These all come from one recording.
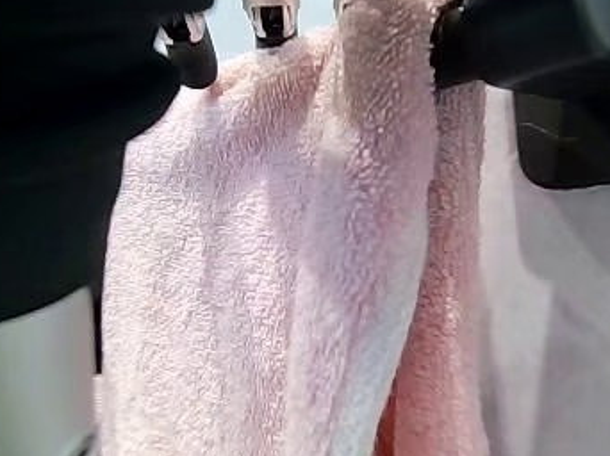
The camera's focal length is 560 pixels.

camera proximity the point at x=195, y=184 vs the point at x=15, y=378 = point at x=15, y=378
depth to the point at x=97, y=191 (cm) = 6.6
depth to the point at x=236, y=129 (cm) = 17.4
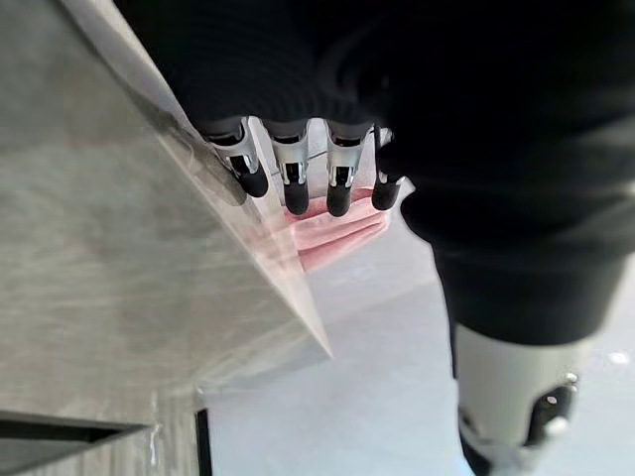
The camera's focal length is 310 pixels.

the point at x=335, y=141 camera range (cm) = 12.8
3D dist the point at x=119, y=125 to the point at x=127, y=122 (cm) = 0.2
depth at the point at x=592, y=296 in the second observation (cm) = 6.1
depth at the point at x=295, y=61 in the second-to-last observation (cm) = 16.1
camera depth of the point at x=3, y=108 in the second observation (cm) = 6.1
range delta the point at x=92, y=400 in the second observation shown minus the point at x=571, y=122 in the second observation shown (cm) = 13.9
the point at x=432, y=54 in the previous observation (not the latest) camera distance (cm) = 13.1
